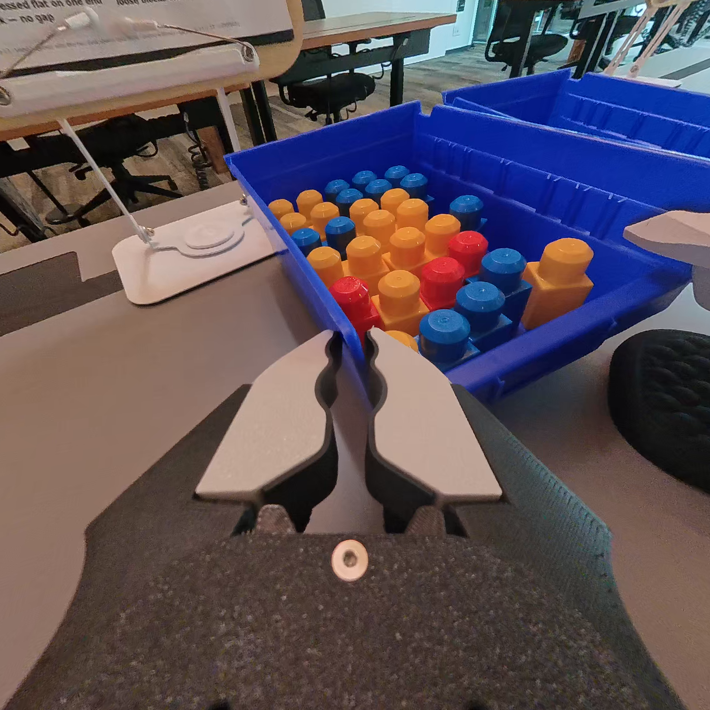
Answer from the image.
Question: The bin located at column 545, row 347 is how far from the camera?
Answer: 5.7 inches or so.

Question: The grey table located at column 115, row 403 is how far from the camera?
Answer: 9.7 inches or so.

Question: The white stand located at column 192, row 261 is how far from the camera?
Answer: 14.2 inches or so.

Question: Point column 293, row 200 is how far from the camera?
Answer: 12.4 inches or so.

